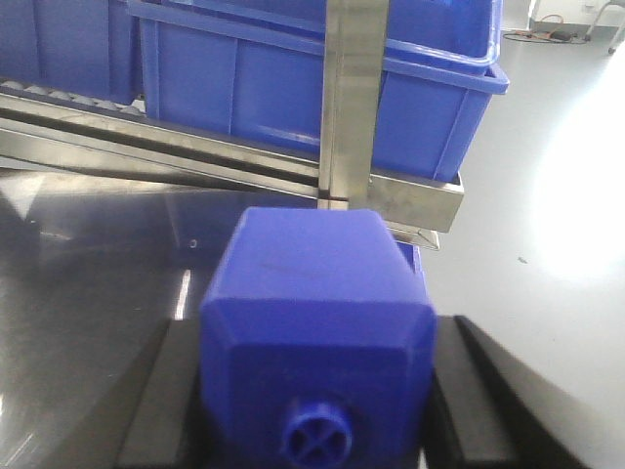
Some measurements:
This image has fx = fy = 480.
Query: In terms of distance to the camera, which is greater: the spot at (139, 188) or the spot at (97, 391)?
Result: The spot at (139, 188)
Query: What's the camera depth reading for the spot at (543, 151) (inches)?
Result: About 93.7 in
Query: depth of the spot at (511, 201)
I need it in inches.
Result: About 78.1 in
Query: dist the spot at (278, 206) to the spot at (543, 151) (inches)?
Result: About 84.5 in
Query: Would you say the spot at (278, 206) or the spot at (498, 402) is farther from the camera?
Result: The spot at (278, 206)
